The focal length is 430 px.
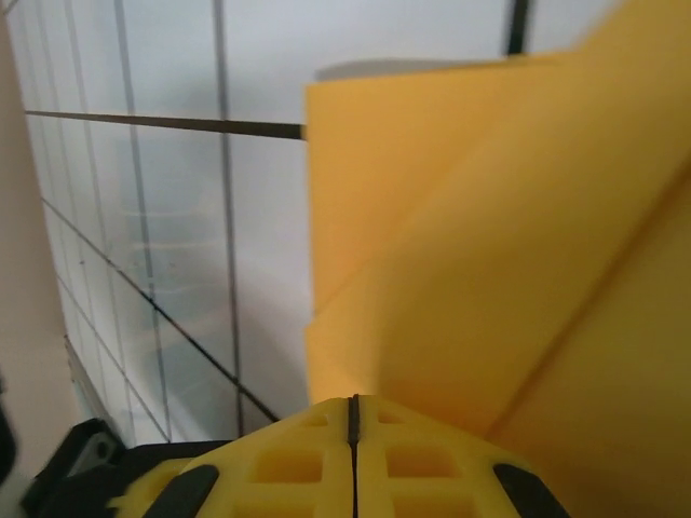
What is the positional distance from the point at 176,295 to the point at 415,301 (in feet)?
0.52

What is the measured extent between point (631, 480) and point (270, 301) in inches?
4.09

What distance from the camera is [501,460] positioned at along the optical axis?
6.3cm

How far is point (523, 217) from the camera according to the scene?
0.07 meters

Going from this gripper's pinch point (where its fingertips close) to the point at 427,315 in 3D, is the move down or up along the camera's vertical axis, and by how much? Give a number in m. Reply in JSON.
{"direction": "up", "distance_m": 0.024}

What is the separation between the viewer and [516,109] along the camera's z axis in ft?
0.22

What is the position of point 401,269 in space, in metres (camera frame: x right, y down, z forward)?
(0.011, 0.001, 0.087)

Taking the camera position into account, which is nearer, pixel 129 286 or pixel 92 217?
pixel 129 286

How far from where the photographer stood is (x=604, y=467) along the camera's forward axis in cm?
6.8

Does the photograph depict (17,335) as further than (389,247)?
Yes

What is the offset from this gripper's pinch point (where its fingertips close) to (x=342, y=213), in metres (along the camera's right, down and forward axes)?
(-0.003, -0.046, 0.009)

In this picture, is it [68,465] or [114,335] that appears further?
[114,335]

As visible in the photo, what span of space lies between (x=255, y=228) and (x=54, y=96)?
0.33 m

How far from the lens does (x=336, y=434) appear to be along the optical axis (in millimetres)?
73

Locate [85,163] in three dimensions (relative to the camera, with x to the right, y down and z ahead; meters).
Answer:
(-0.188, -0.073, 0.307)

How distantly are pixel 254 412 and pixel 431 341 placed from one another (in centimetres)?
10.7

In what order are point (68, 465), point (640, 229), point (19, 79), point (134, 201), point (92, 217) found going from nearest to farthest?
1. point (640, 229)
2. point (68, 465)
3. point (134, 201)
4. point (92, 217)
5. point (19, 79)

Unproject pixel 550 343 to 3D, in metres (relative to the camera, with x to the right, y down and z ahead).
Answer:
(0.033, 0.013, 0.069)

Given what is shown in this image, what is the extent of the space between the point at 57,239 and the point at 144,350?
305 millimetres

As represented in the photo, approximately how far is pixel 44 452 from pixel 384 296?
79.7cm

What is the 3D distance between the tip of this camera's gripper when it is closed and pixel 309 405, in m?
0.04

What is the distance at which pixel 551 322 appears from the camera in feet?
0.22

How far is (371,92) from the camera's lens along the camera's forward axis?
0.290 ft

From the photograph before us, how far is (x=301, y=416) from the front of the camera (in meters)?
0.08

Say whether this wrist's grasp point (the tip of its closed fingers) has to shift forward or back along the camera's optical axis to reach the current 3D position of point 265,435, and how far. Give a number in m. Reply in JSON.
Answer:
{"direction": "back", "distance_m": 0.020}

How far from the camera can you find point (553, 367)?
7.0 cm

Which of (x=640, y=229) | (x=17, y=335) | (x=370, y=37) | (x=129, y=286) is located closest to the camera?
(x=640, y=229)
